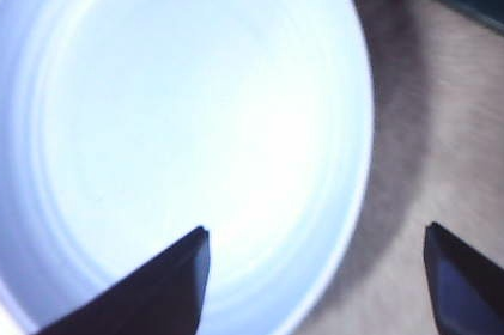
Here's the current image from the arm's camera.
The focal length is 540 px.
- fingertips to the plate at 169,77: 5.5 in
